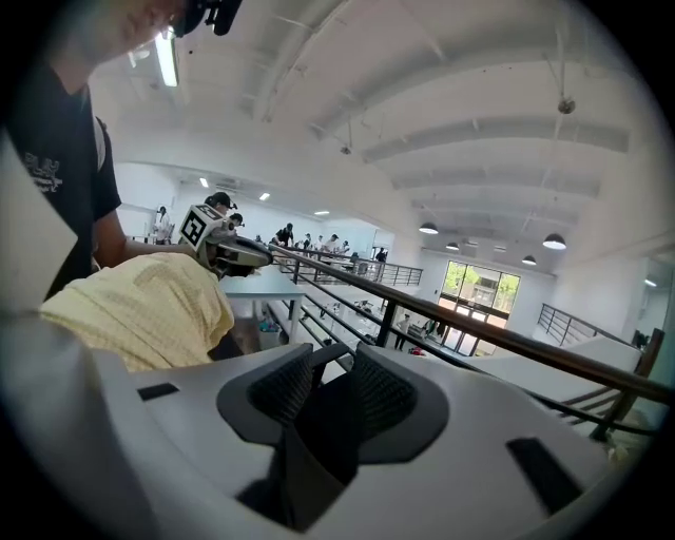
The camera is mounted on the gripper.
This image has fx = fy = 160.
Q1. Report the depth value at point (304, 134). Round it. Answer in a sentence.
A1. That's 3.0m.

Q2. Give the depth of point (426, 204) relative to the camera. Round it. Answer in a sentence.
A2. That's 5.4m.

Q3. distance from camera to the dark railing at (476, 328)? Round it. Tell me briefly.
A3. Somewhere near 0.6m.

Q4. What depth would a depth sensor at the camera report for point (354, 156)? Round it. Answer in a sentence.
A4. I'd estimate 3.9m.

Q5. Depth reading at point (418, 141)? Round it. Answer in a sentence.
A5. That's 2.7m.

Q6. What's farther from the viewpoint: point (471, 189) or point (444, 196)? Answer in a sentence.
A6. Point (444, 196) is the farther one.

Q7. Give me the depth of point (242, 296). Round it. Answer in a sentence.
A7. It's roughly 1.2m from the lens.

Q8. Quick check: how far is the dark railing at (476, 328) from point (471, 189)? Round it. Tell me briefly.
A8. ~4.9m

